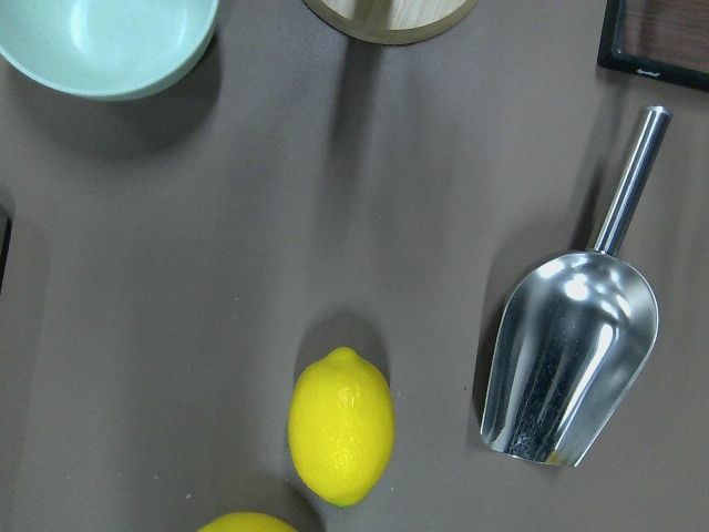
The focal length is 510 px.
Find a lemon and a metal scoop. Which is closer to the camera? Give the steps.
Lemon: at (340, 416), depth ≈ 28.4 cm
Metal scoop: at (577, 335), depth ≈ 32.8 cm
Depths: 28.4 < 32.8
Closer: lemon
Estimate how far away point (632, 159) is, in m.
0.308
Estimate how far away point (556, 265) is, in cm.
31.8
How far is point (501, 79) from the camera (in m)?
0.359
